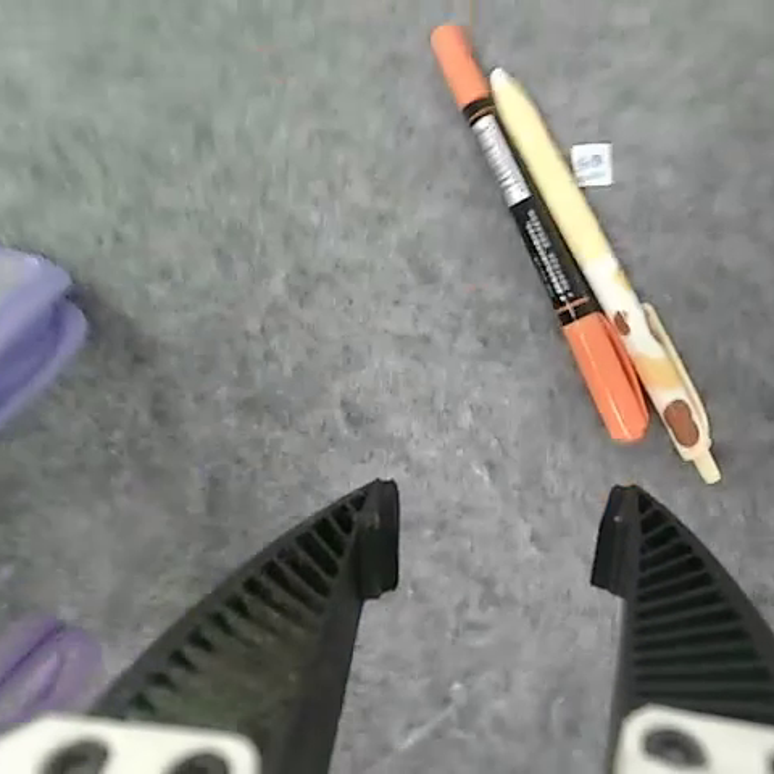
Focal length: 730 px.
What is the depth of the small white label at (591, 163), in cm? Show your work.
Actual size ~ 1.4 cm
Endpoints: (590, 144), (593, 186)
Size in pixels = sqrt((593 - 590)**2 + (186 - 144)**2) = 42 px
Distance = focal length * actual size / size in pixels = 730 * 1.4 / 42 = 24.3 cm
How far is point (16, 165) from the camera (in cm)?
22.3
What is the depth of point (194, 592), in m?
0.221
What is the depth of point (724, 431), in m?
0.235
